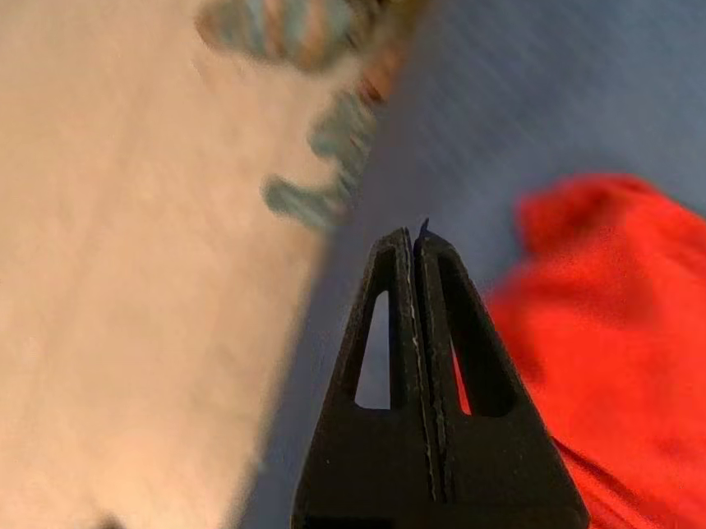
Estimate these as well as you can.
[request] So how far away from us is the spot at pixel <6, 389> in this picture? Answer in a sentence.
[reply] Judging by eye, the spot at pixel <6, 389> is 0.747m from the camera.
[request] I want to know how far the spot at pixel <140, 447> is from the camera. Answer in a sentence.
[reply] The distance between the lens and the spot at pixel <140, 447> is 0.766m.
[request] What's the distance to the spot at pixel <53, 269> from the camera position? Answer in a sentence.
[reply] Seen from the camera, the spot at pixel <53, 269> lies at a depth of 0.766m.
[request] Report the depth value at the spot at pixel <70, 404>. Answer in a sentence.
[reply] The spot at pixel <70, 404> appears at a camera distance of 0.756m.
[request] Report the depth value at the spot at pixel <267, 89>. Answer in a sentence.
[reply] The picture puts the spot at pixel <267, 89> at a depth of 0.825m.
